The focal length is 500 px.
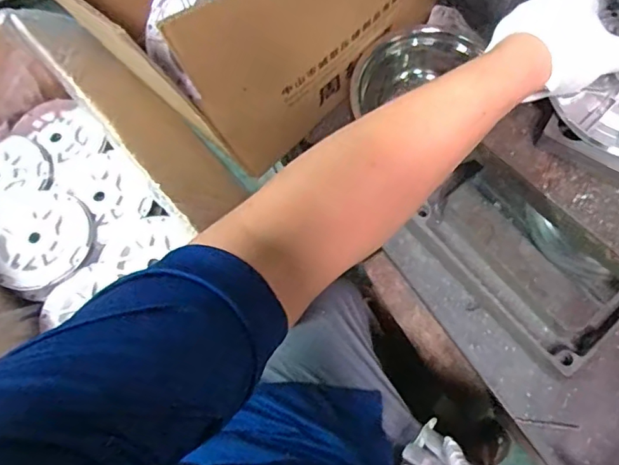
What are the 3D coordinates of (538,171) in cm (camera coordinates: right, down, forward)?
(18.8, -5.0, 38.0)

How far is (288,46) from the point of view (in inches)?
23.36

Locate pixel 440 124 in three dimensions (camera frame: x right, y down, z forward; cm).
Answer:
(8.9, -7.2, 32.4)

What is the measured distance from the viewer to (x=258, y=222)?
327 millimetres

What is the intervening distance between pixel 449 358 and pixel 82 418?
89.2 cm

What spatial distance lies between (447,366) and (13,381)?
2.978 ft

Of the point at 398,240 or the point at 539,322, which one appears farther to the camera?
the point at 398,240

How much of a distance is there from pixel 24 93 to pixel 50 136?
0.069 m

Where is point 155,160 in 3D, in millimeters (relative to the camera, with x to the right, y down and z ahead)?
(-236, -117, 892)

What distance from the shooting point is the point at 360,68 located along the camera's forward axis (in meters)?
0.740

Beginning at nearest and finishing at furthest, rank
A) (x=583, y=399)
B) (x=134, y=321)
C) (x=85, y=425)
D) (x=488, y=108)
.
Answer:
(x=85, y=425)
(x=134, y=321)
(x=488, y=108)
(x=583, y=399)

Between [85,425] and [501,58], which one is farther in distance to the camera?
[501,58]

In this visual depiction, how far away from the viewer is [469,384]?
1.044 m

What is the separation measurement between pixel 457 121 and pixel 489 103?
0.026 metres

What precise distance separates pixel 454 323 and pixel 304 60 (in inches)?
15.37

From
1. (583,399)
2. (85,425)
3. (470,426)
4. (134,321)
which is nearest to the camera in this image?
(85,425)

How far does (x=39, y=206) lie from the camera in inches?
31.07

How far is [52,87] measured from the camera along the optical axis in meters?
0.873

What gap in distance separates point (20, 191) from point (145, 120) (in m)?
0.193

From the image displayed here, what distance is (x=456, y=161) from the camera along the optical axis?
348 mm

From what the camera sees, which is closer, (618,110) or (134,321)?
(134,321)

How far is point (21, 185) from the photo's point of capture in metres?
0.819

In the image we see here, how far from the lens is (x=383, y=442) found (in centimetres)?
57.9
